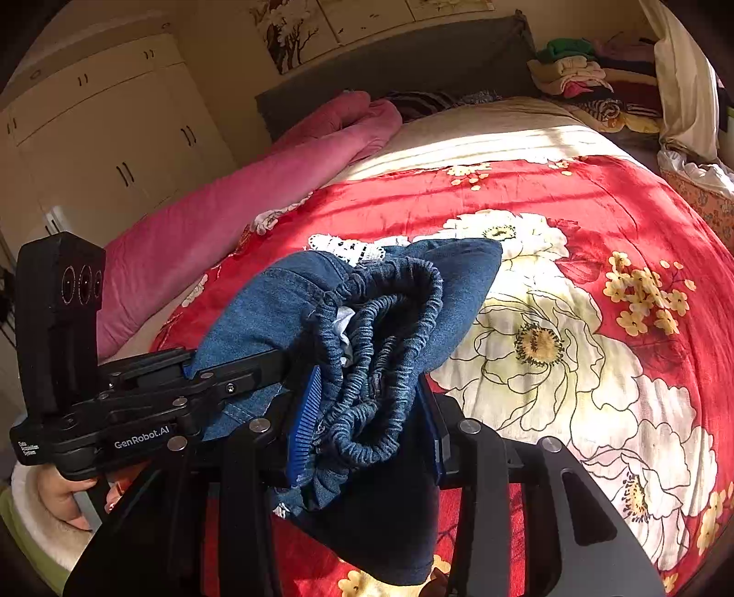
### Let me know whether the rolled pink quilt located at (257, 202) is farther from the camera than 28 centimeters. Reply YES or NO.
YES

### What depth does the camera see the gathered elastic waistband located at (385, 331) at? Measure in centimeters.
12 centimeters

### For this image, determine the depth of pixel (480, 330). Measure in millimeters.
216 millimeters

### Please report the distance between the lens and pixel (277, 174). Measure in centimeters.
68 centimeters

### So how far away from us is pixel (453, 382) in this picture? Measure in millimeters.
193 millimeters

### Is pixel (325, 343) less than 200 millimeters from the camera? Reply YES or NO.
YES

